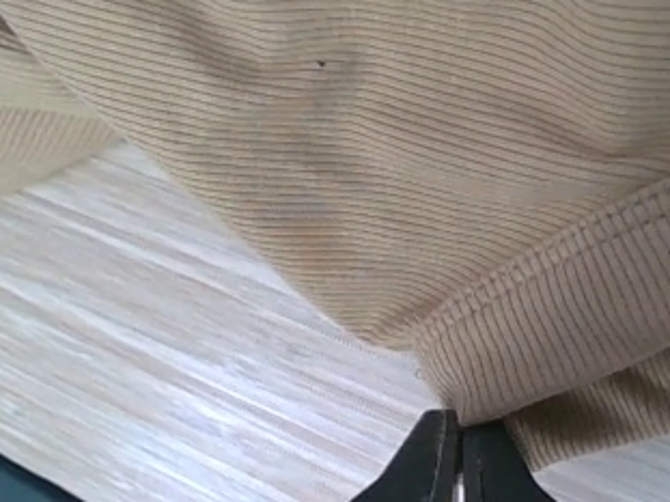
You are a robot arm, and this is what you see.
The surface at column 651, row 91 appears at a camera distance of 12 centimetres.
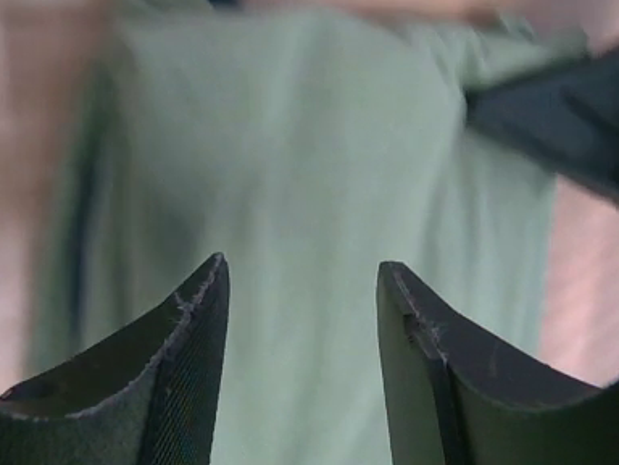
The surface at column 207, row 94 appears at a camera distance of 17 centimetres.
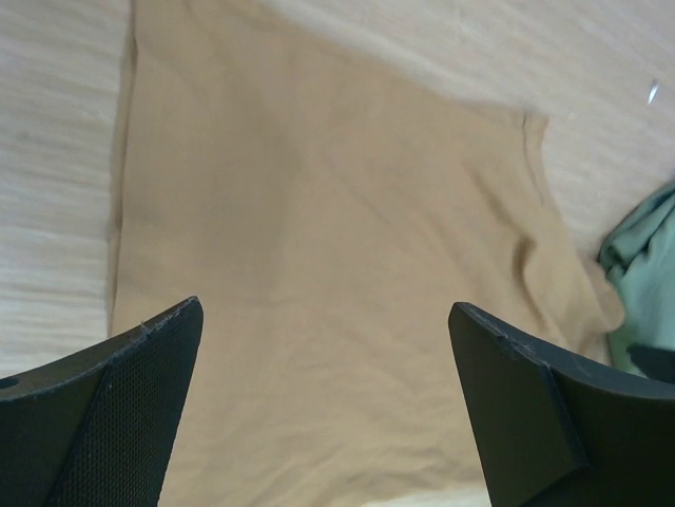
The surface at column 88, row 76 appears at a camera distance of 23 centimetres.
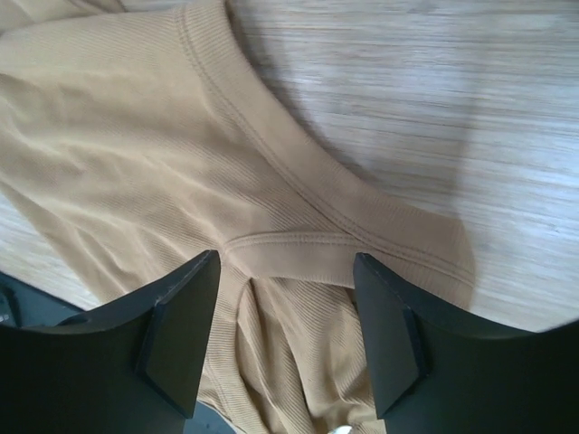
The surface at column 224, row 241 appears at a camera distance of 19 centimetres.
